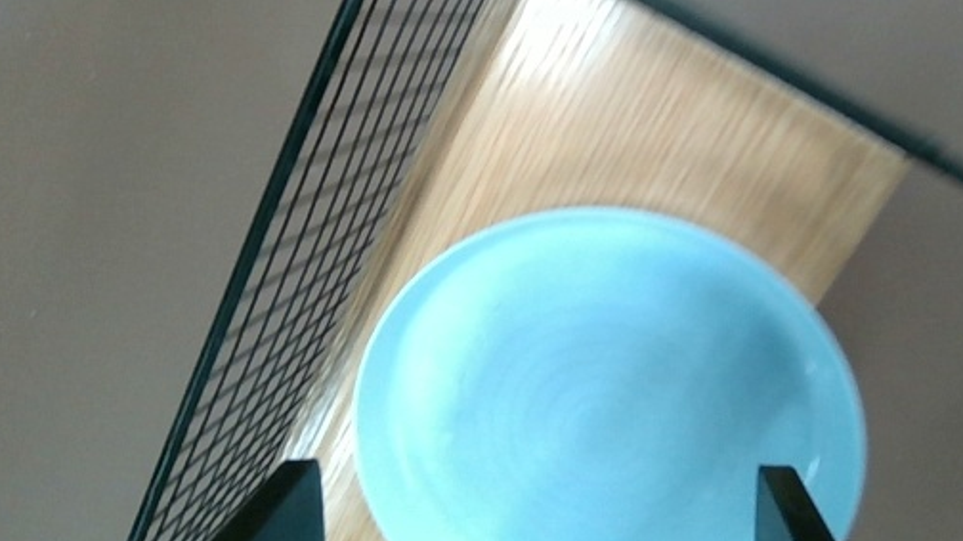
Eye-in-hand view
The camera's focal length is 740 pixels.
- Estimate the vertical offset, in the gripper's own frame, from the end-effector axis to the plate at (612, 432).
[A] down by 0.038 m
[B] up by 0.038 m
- A
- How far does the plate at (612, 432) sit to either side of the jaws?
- Right by 0.019 m.
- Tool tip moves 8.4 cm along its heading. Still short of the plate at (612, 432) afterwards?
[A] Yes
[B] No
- A
